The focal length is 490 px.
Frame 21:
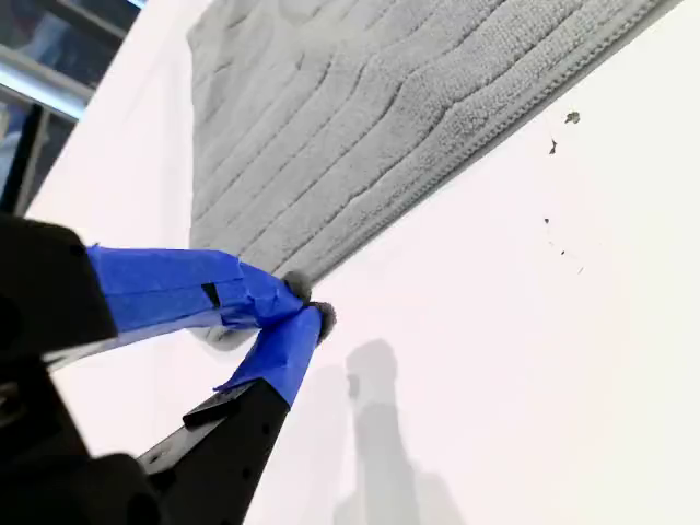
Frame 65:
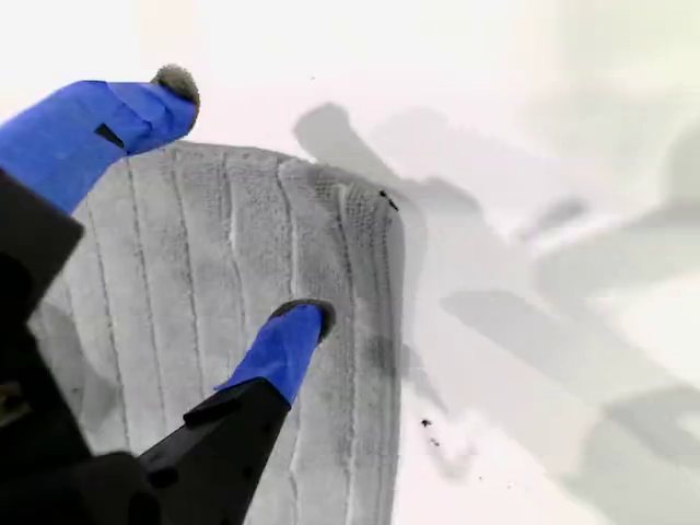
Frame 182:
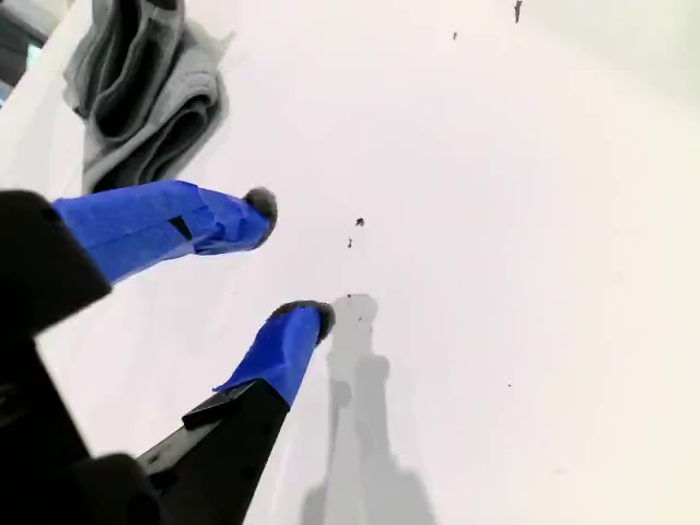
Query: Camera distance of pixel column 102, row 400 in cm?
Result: 23.3cm.
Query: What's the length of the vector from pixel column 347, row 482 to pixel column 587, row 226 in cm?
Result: 9.6cm.
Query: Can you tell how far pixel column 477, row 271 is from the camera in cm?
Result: 13.9cm.
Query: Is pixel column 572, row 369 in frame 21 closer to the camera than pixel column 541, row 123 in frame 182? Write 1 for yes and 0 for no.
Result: 1
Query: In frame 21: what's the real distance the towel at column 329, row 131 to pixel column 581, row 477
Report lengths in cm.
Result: 15.7cm.
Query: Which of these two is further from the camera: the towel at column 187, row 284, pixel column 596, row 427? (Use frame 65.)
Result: The towel at column 187, row 284.
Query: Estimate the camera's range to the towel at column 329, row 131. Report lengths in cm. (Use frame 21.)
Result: 21.0cm.
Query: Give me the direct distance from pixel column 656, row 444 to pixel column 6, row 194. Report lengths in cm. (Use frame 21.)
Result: 232.9cm.
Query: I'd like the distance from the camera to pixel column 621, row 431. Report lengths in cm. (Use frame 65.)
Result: 16.2cm.
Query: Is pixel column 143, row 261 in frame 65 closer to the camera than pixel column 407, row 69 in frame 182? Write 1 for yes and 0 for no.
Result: 0
